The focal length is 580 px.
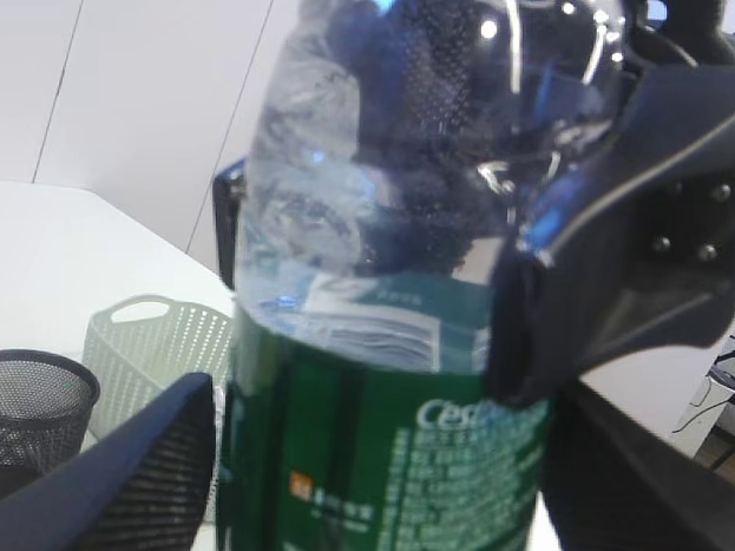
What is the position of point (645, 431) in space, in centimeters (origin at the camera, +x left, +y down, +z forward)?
(-4.4, 2.4, 9.2)

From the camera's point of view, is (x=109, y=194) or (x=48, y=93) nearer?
(x=48, y=93)

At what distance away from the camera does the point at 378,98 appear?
0.269 ft

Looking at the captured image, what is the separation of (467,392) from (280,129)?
0.159ft

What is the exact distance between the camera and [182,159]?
112.2 cm

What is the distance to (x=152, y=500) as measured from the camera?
9.0 cm

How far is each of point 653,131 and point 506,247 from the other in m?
0.043

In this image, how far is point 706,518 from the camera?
2.73 inches

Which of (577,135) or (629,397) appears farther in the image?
(629,397)

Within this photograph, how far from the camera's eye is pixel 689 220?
4.70 inches

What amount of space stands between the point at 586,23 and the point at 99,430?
1.646 ft

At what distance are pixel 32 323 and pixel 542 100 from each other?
648 millimetres

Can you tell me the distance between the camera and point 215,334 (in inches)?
23.34

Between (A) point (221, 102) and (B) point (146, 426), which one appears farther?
(A) point (221, 102)

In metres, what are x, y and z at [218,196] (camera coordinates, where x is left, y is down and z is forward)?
(0.027, -0.014, 0.105)

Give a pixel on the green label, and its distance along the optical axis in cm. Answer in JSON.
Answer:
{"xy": [386, 467], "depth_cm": 8.5}

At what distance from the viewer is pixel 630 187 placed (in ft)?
0.296

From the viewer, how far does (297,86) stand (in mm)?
88
